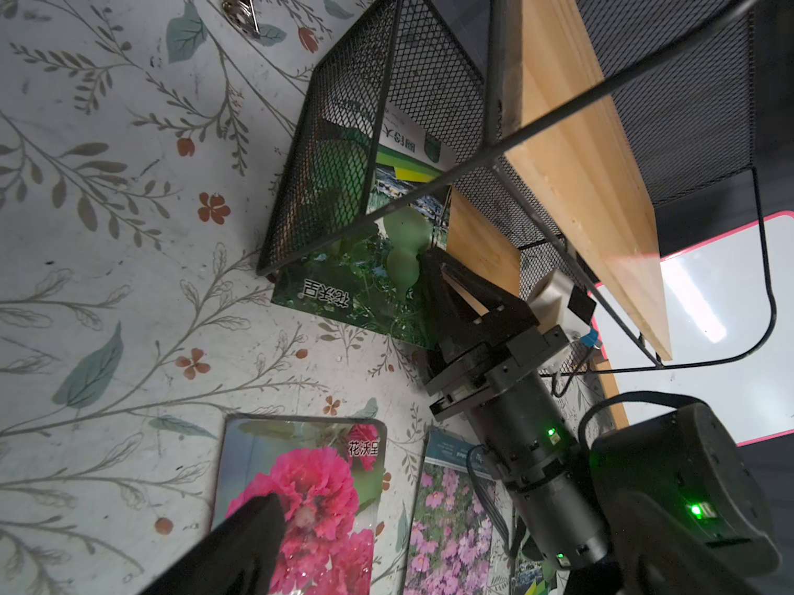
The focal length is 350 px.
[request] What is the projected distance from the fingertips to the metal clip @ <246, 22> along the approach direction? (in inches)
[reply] 8.4 in
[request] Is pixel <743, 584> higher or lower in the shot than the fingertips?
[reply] lower
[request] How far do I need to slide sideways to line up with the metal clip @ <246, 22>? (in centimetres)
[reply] left by 12.4 cm
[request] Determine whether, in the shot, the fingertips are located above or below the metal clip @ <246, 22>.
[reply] below
